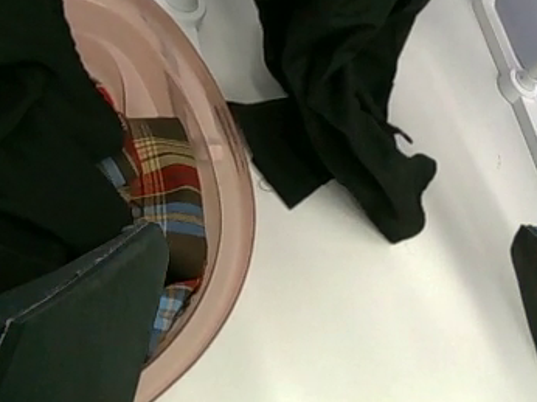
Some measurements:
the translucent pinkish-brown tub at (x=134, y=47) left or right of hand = left
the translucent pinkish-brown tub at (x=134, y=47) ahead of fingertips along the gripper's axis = 30 cm
